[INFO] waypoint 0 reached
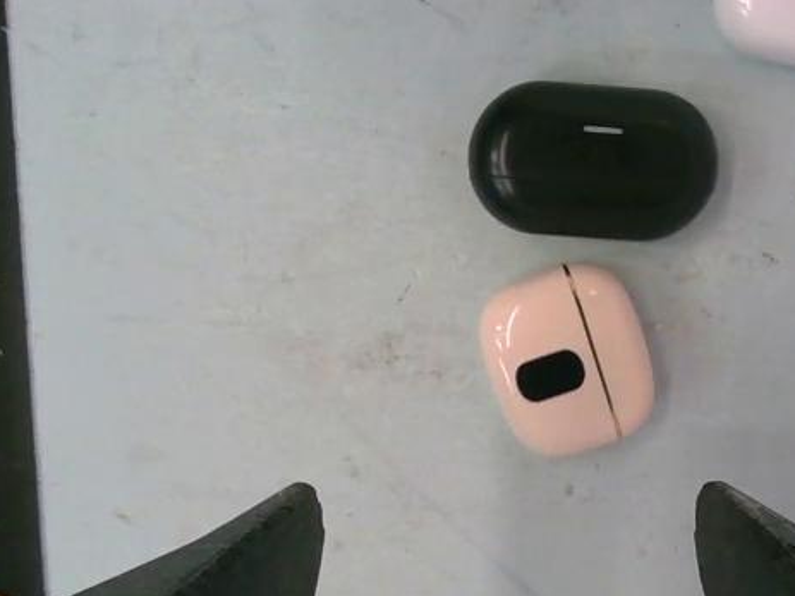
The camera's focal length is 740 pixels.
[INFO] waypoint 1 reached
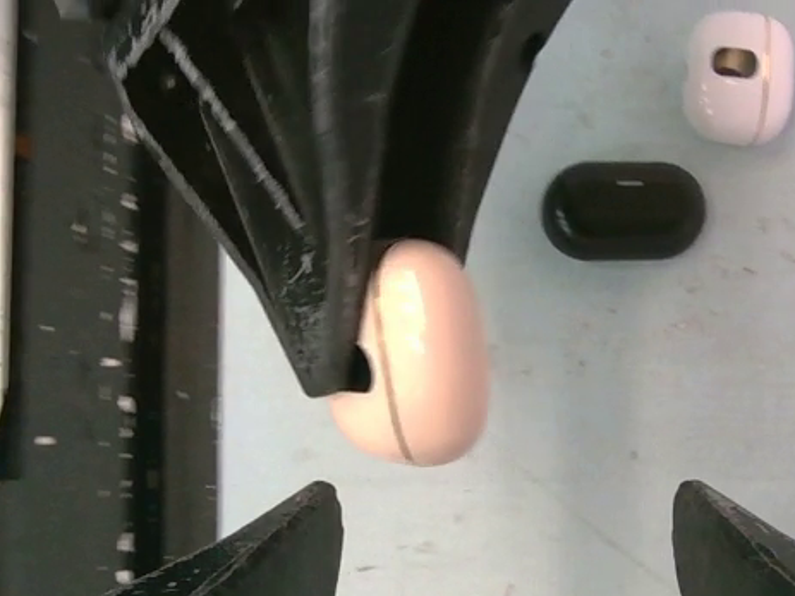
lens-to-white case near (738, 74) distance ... 12 inches
